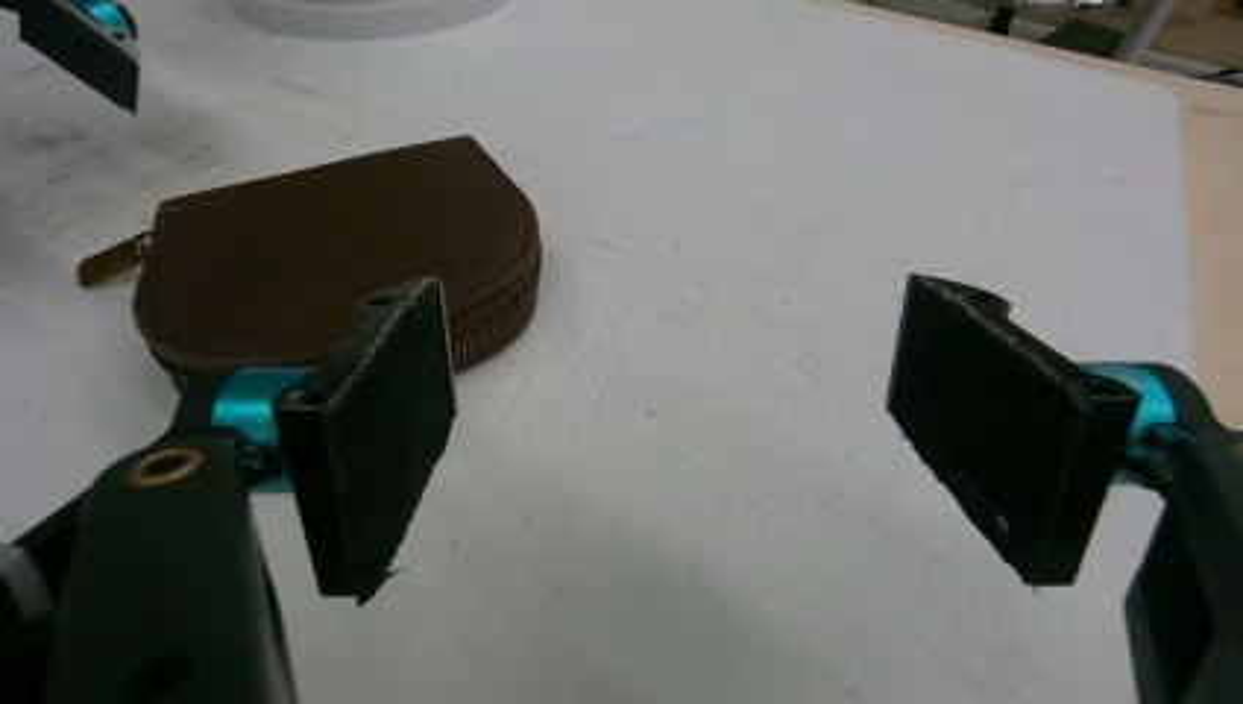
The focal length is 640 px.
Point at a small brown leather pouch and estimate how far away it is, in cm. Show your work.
Location: (265, 250)
Endpoints: (137, 320), (538, 235)
Size in the image = √((538 - 137)² + (320 - 235)²) = 410 px
Actual size ≈ 10.2 cm
Depth = focal length × actual size / size in the image = 640 × 10.2 / 410 = 15.9 cm
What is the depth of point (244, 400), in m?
0.079
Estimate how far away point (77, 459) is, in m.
0.159
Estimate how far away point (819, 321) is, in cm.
20.1
